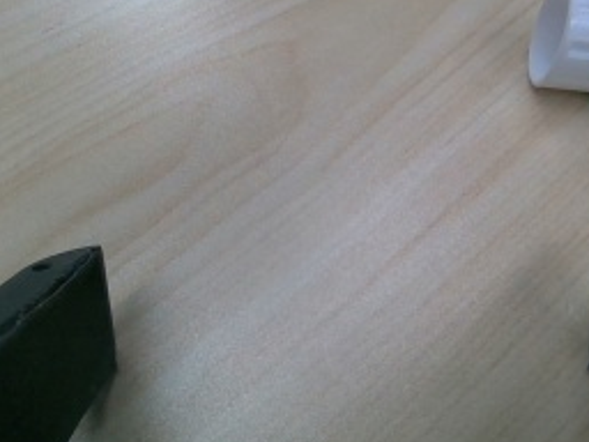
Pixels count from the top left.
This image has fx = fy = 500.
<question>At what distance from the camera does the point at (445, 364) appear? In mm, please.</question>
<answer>98 millimeters</answer>
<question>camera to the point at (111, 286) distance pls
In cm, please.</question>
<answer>10.6 centimeters</answer>
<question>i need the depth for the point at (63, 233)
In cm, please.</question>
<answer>11.2 centimeters</answer>
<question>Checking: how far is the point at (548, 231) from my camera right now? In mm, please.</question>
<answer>111 millimeters</answer>
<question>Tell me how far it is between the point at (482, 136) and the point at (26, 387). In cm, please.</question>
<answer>10.9 centimeters</answer>
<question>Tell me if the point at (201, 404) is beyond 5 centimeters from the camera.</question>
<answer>yes</answer>
